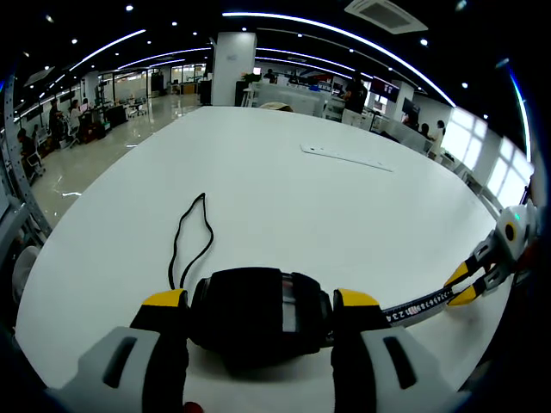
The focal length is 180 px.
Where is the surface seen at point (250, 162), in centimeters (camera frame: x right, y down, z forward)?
(-3.4, -9.7, 35.1)

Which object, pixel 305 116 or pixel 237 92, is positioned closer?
pixel 305 116

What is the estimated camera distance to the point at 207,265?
170 mm

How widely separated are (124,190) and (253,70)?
5.53 m

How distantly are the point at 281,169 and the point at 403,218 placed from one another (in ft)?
0.85

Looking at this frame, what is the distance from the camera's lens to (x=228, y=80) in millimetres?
4076

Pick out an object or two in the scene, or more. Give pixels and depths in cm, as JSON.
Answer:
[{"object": "black tape measure case", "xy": [259, 314], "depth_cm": 6.9}]

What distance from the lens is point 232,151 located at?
381 mm

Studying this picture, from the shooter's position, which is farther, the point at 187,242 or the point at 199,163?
the point at 199,163

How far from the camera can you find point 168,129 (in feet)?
1.63

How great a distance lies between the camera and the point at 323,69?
4.47 m

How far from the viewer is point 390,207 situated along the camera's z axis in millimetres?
298

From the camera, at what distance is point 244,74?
400.8 centimetres

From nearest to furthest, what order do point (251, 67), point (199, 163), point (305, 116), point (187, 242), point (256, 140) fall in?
point (187, 242) → point (199, 163) → point (256, 140) → point (305, 116) → point (251, 67)

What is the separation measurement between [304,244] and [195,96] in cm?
643.2

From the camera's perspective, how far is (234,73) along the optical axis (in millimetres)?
3977

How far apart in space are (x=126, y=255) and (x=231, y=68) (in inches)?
219.80

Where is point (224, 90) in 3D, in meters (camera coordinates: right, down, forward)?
(-1.210, -3.411, 4.233)
